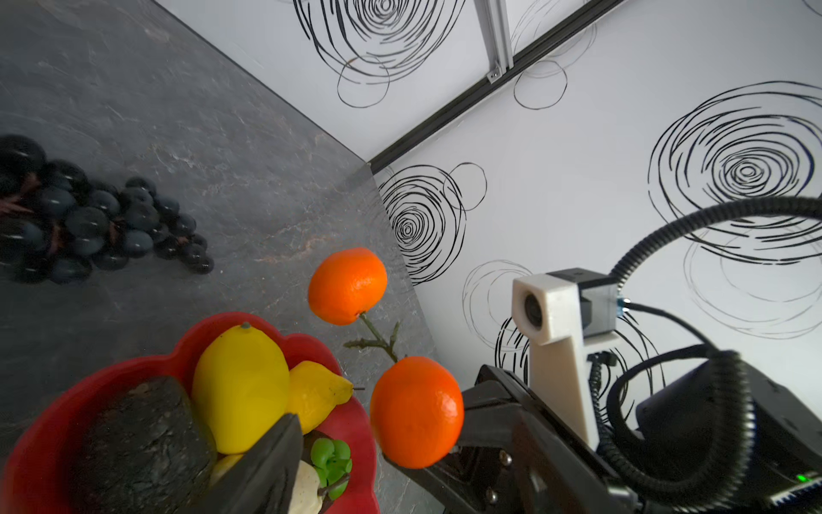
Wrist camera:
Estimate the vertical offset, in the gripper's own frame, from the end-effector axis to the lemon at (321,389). Down 11.9 cm
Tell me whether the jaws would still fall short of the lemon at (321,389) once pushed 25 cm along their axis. Nope
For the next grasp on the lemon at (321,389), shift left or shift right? Left
